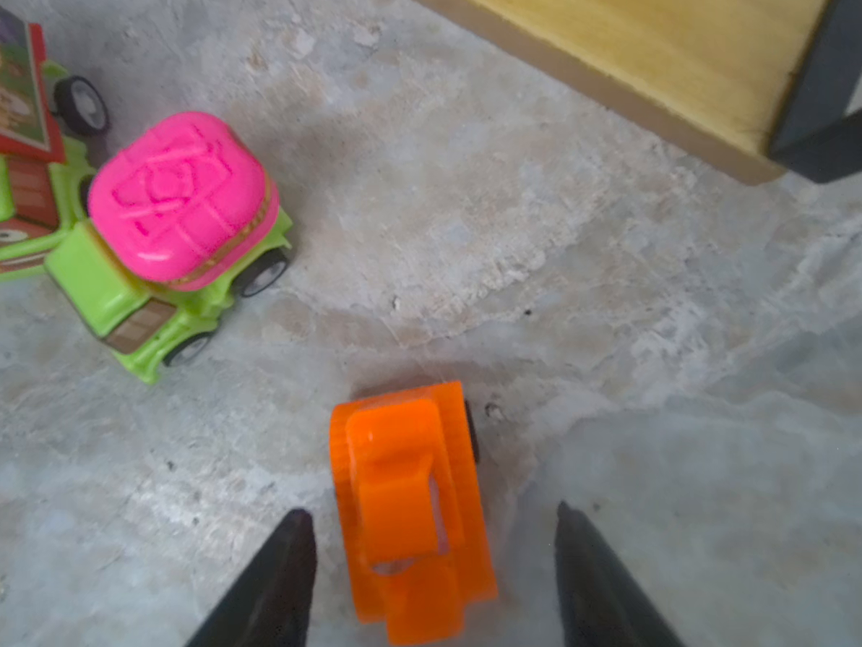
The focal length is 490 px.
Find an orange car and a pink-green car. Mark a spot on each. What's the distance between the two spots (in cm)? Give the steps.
Orange car: pixel (416, 502), depth: about 8.1 cm
Pink-green car: pixel (175, 217), depth: about 8.5 cm
Offset in the image plane: about 6.1 cm
Depth offset = 8.5 - 8.1 = 0.4 cm
Total distance = sqrt(offset in the image plane^2 + depth offset^2) = sqrt(6.1^2 + 0.4^2) = 6.1 cm
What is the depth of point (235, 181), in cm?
8.8
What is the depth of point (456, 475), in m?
0.10
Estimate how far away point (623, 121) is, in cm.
12.1
